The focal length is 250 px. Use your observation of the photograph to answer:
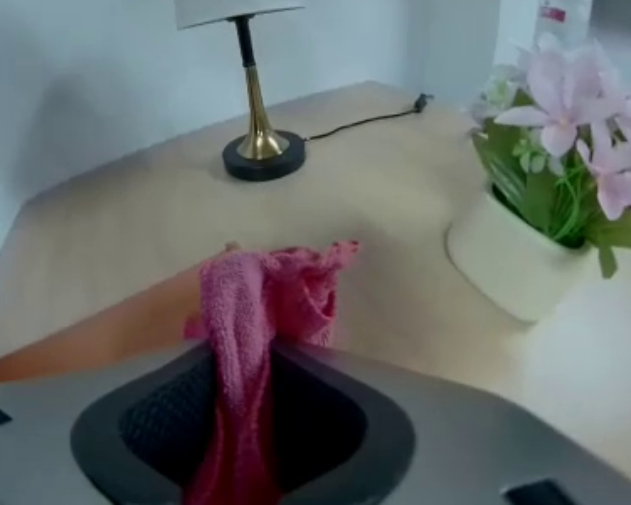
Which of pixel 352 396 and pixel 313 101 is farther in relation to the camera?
pixel 313 101

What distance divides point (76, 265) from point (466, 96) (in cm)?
112.9

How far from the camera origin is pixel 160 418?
6.1 centimetres

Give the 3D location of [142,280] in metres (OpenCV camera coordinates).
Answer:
(-0.177, 0.034, 0.224)

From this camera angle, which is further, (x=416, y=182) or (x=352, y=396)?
(x=416, y=182)

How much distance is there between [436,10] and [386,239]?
35.95 inches

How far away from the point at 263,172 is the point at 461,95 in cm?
85.0

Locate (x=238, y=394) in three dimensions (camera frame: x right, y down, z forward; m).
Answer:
(-0.027, 0.056, 0.091)

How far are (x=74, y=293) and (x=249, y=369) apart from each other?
0.26 m

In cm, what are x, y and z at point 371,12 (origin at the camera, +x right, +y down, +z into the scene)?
(20.1, -66.0, 54.6)

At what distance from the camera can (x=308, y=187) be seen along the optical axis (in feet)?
1.07

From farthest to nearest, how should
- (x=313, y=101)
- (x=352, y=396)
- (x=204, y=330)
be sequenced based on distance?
(x=313, y=101) → (x=204, y=330) → (x=352, y=396)

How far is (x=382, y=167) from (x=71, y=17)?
0.61m

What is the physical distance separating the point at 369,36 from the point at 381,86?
0.16 m

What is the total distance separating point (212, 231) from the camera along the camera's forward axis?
0.27m

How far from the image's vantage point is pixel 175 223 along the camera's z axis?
0.921ft

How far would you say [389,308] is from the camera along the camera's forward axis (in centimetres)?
21.9

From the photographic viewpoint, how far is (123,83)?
32.9 cm

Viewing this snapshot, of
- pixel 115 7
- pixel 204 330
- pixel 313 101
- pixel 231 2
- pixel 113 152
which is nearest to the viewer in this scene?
pixel 204 330

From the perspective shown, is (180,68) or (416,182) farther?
(180,68)

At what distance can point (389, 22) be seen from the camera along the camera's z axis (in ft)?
1.97

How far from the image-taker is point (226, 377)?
0.294ft

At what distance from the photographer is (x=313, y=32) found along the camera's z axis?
1.636 ft
